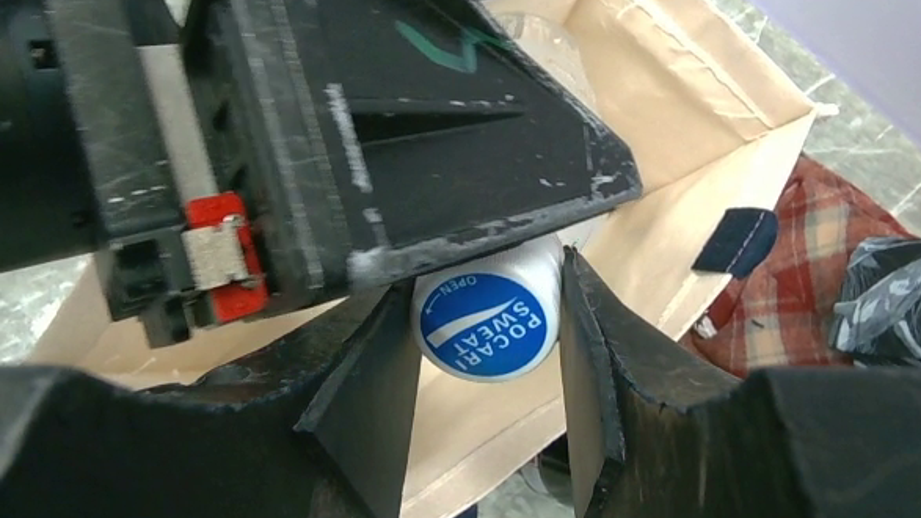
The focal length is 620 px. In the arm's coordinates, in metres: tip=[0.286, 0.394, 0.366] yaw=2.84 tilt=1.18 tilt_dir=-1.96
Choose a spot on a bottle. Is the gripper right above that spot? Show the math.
Bottle: pixel (487, 314)
Spot straight below the gripper: (492, 263)
Error right in the image ≈ -0.005 m
Error up in the image ≈ -0.014 m
Image right, in the arm's axes = (cos(yaw), sin(yaw)) = (cos(2.84), sin(2.84)) = (-0.955, 0.297)
Image up, in the arm's axes = (-sin(yaw), cos(yaw)) = (-0.297, -0.955)
Move = error right × image right + error up × image up = -0.005 × (-0.955, 0.297) + (-0.014) × (-0.297, -0.955) = (0.009, 0.012) m
Target = tip + move = (0.286, 0.394) + (0.009, 0.012) = (0.295, 0.406) m
Distance to move = √(0.009² + 0.012²) = 0.015 m
Lined up (within 0.02 m)? 0.015 < 0.02, so yes
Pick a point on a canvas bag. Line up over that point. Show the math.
Canvas bag: pixel (713, 120)
Spot straight below the gripper: (492, 263)
Error right in the image ≈ 0.146 m
Error up in the image ≈ 0.109 m
Image right, in the arm's axes = (cos(yaw), sin(yaw)) = (cos(2.84), sin(2.84)) = (-0.955, 0.297)
Image up, in the arm's axes = (-sin(yaw), cos(yaw)) = (-0.297, -0.955)
Move = error right × image right + error up × image up = 0.146 × (-0.955, 0.297) + 0.109 × (-0.297, -0.955) = (-0.172, -0.061) m
Target = tip + move = (0.286, 0.394) + (-0.172, -0.061) = (0.114, 0.333) m
Distance to move = √((-0.172)² + (-0.061)²) = 0.182 m
Lined up to begin with (within 0.02 m)? 0.182 ≥ 0.02, so no
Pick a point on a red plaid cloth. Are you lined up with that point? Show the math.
Red plaid cloth: pixel (769, 316)
Spot straight below the gripper: (492, 263)
Error right in the image ≈ 0.290 m
Error up in the image ≈ 0.022 m (measured parallel to the ground, though from here the point appears below the landing spot)
Image right, in the arm's axes = (cos(yaw), sin(yaw)) = (cos(2.84), sin(2.84)) = (-0.955, 0.297)
Image up, in the arm's axes = (-sin(yaw), cos(yaw)) = (-0.297, -0.955)
Move = error right × image right + error up × image up = 0.290 × (-0.955, 0.297) + 0.022 × (-0.297, -0.955) = (-0.283, 0.065) m
Target = tip + move = (0.286, 0.394) + (-0.283, 0.065) = (0.003, 0.459) m
Distance to move = √((-0.283)² + 0.065²) = 0.290 m
Lined up (within 0.02 m)? 0.290 ≥ 0.02, so no
